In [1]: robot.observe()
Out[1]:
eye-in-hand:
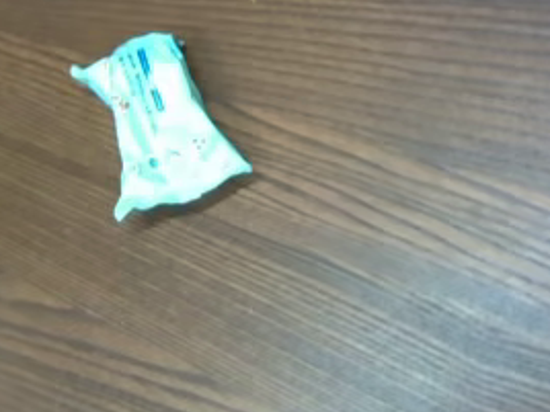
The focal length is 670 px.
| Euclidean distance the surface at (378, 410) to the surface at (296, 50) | 22.0 cm |
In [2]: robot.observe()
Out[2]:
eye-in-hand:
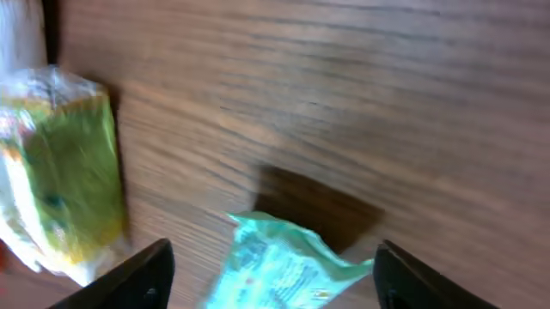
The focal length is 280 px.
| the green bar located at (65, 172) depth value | 16.0 cm |
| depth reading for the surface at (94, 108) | 16.6 cm |
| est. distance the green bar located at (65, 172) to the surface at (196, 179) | 7.4 cm |
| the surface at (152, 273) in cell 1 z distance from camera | 42.0 cm |
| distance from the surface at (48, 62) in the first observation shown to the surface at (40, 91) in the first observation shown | 2.2 cm |
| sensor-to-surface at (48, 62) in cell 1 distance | 48.1 cm |
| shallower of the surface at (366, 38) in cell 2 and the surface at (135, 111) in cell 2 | The surface at (366, 38) in cell 2 |
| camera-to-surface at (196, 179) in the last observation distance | 18.8 cm |
